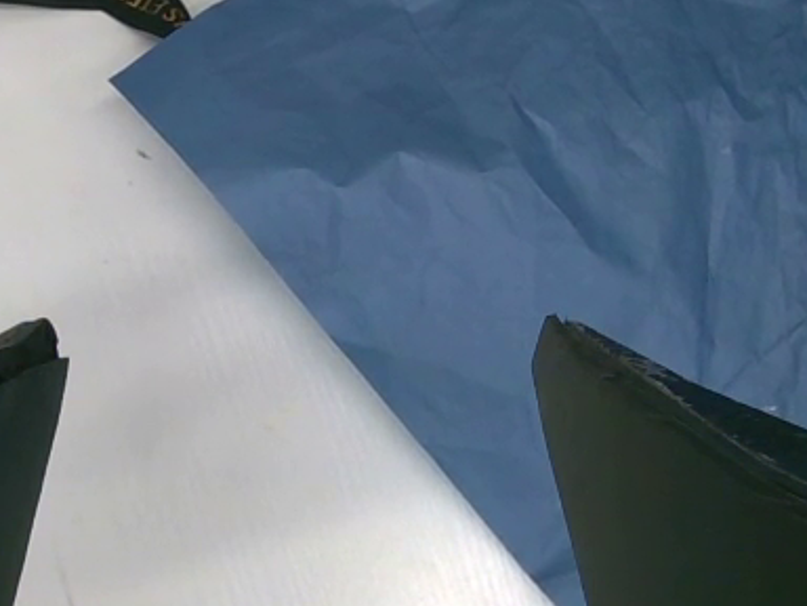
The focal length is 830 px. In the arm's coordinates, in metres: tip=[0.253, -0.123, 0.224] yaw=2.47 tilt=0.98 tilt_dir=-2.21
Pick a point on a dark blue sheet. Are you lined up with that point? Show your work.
Dark blue sheet: pixel (524, 95)
Spot straight below the gripper: (330, 332)
Gap right in the image ~ 0.085 m
Gap up in the image ~ 0.102 m
Image right, in the arm's axes = (cos(yaw), sin(yaw)) = (cos(2.47), sin(2.47)) = (-0.783, 0.622)
Image up, in the arm's axes = (-sin(yaw), cos(yaw)) = (-0.622, -0.783)
Move = gap right * image right + gap up * image up = 0.085 * (-0.783, 0.622) + 0.102 * (-0.622, -0.783) = (-0.130, -0.027) m
Goal = tip + move = (0.253, -0.123) + (-0.130, -0.027) = (0.123, -0.150) m
Distance to move = sqrt((-0.130)**2 + (-0.027)**2) = 0.133 m
Lined up (within 0.02 m)? 0.133 >= 0.02, so no
